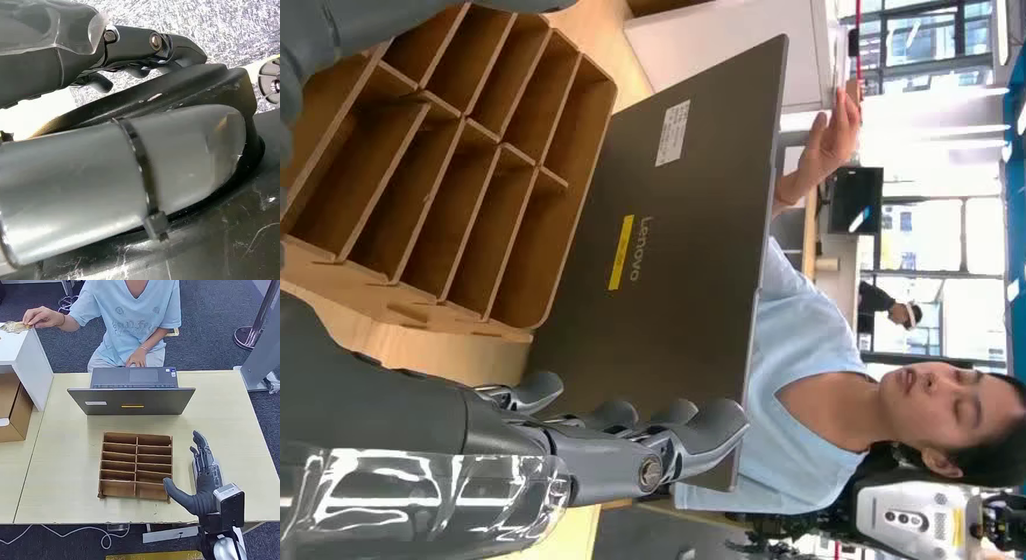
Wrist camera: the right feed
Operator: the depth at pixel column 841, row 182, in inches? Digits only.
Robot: 112.0
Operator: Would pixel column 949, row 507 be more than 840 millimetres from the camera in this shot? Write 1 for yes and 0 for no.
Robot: 1
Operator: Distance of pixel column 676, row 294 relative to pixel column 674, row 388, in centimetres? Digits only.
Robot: 6.8
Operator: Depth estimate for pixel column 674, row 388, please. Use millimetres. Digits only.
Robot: 333
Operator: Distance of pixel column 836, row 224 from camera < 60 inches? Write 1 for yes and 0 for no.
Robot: 0
